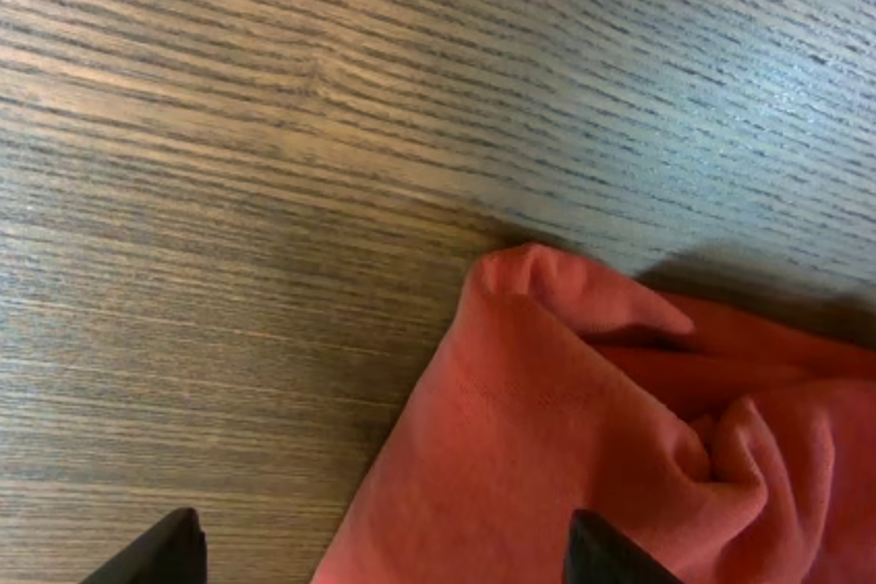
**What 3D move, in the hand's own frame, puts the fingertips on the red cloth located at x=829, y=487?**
The gripper should go 0.093 m to the right, 0.024 m down and 0.039 m forward.

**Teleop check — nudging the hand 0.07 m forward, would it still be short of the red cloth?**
Nope.

